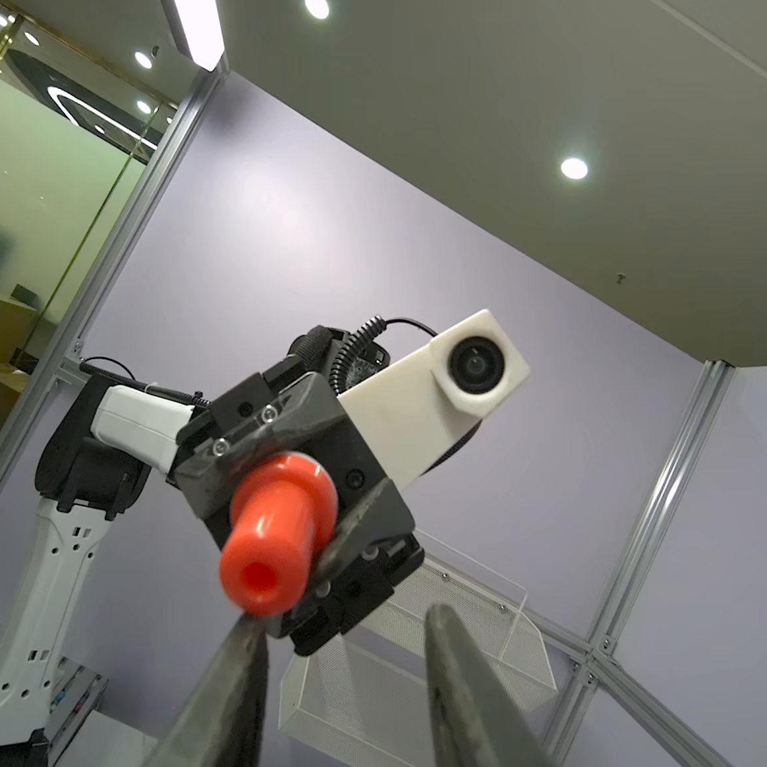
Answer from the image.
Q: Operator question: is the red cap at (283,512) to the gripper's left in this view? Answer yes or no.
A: yes
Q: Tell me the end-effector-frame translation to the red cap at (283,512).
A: 1.3 cm left / 2.4 cm up / 0.8 cm forward
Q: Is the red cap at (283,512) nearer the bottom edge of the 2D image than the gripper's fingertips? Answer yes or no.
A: no
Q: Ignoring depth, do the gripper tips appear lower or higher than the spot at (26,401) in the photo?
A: lower
